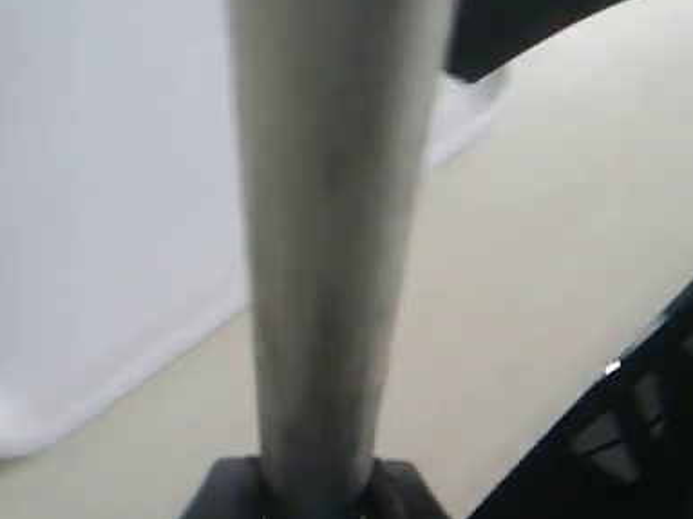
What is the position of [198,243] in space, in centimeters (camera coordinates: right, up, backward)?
(-5.2, 0.6, -30.9)

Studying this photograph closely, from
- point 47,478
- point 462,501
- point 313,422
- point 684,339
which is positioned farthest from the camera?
point 684,339

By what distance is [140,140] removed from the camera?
299mm

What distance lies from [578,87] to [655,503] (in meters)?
0.28

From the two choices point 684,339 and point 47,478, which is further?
point 684,339

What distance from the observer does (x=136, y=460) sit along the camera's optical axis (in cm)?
29.7

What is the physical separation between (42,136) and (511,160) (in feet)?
0.65

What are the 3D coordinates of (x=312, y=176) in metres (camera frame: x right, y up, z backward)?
(-0.002, 0.006, -0.062)

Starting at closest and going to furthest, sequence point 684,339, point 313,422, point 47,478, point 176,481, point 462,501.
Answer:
point 313,422 → point 47,478 → point 176,481 → point 462,501 → point 684,339

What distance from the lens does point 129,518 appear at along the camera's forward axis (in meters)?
0.29

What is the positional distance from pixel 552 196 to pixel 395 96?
1.157 feet

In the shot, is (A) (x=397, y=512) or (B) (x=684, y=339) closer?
(A) (x=397, y=512)

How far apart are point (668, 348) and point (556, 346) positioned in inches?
6.06

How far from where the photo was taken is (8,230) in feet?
0.91

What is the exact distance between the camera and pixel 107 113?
294 mm

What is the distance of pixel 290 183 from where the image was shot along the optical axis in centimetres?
6.3

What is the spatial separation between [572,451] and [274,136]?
56.9 centimetres

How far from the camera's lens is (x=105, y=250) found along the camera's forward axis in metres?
0.29

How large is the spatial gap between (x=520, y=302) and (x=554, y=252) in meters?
0.03

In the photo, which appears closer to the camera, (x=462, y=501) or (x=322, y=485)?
(x=322, y=485)

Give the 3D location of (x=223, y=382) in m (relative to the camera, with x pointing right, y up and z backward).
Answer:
(-0.044, -0.044, -0.314)

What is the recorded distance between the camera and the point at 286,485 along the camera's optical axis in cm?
9.9

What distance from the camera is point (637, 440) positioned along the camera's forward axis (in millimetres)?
565
